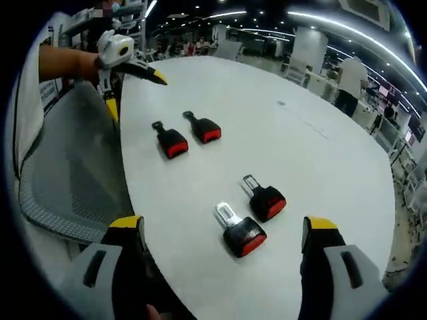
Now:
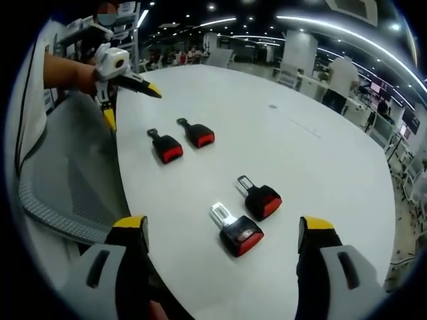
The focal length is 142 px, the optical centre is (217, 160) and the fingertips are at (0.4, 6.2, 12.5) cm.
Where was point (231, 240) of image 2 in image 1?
[235, 241]
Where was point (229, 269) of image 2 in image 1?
[231, 269]
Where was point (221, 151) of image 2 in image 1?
[226, 148]
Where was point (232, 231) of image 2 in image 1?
[236, 232]
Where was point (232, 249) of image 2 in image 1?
[235, 250]
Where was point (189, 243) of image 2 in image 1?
[192, 243]
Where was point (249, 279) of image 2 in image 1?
[251, 279]
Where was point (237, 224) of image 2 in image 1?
[241, 225]
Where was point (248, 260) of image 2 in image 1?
[251, 261]
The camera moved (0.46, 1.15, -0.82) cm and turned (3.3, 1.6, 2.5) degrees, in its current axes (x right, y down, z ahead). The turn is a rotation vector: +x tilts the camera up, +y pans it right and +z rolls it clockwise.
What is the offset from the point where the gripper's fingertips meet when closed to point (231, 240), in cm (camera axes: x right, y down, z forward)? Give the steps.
Match in image 1: (235, 241)
Lens distortion: too large to triangulate
Estimated depth ≈ 17.8 cm
Right of the camera ≈ 2.0 cm
Down from the camera ≈ 11.5 cm
Offset = (right, down, depth) - fingertips = (2.0, 11.5, 17.8) - (0.4, 6.2, 12.5) = (1.6, 5.3, 5.3) cm
Between the fingers? no
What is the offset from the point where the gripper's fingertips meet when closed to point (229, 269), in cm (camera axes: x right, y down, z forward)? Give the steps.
Match in image 1: (231, 269)
Lens distortion: too large to triangulate
Estimated depth ≈ 16.4 cm
Right of the camera ≈ 1.8 cm
Down from the camera ≈ 16.2 cm
Offset = (right, down, depth) - fingertips = (1.8, 16.2, 16.4) - (0.4, 6.2, 12.5) = (1.4, 10.0, 3.9) cm
Between the fingers? no
